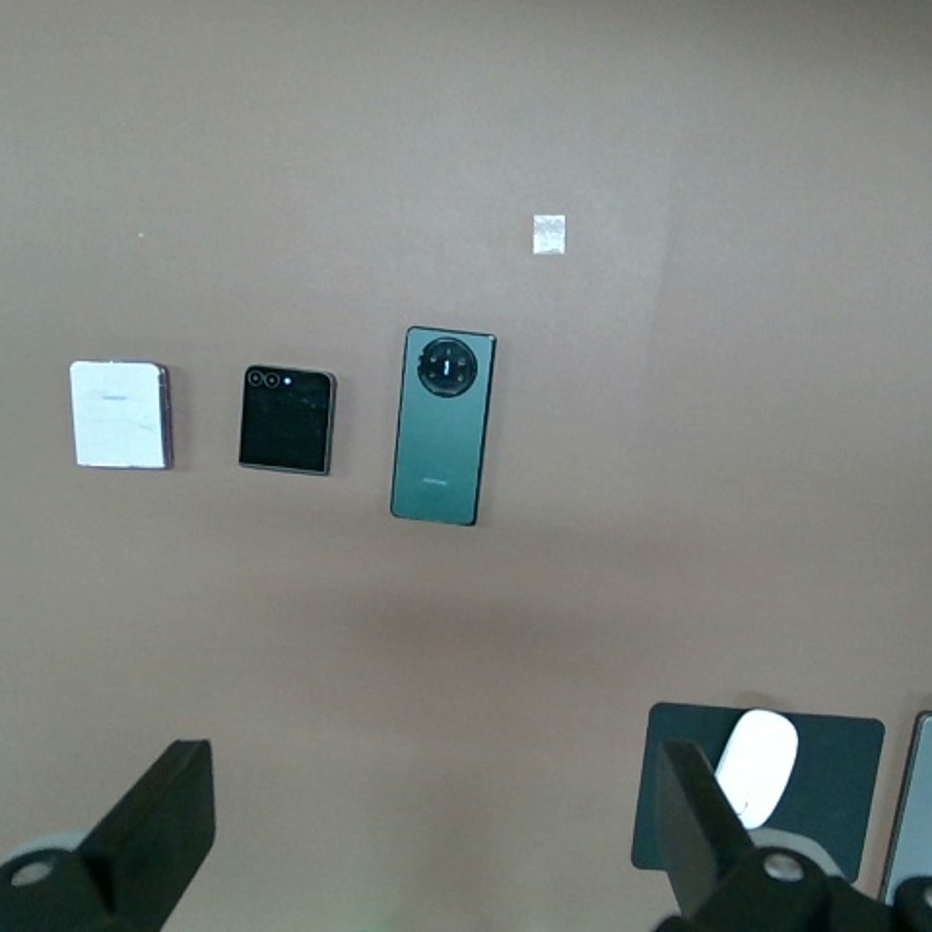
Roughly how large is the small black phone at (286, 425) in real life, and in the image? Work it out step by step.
True span ≈ 8.3 cm
Endpoints: (283, 470), (291, 369)
Apparent span = √((291 − 283)² + (470 − 369)²) = 101 px
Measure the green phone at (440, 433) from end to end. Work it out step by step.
True span ≈ 15.5 cm
Endpoints: (431, 519), (452, 330)
Apparent span = √((452 − 431)² + (519 − 330)²) = 190 px
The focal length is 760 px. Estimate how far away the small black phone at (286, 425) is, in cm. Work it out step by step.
Depth = focal length × true span / apparent span = 760 × 8.3 / 101 = 62.5 cm
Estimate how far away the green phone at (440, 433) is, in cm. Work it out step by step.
Depth = focal length × true span / apparent span = 760 × 15.5 / 190 = 62.0 cm
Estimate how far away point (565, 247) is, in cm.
58.9
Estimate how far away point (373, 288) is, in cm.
59.8
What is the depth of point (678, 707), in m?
0.653
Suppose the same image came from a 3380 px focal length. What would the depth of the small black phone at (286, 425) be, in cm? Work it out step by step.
Depth = focal length × true span / apparent span = 3380 × 8.3 / 101 = 277.8 cm
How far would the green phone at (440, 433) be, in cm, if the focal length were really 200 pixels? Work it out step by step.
Depth = focal length × true span / apparent span = 200 × 15.5 / 190 = 16.3 cm
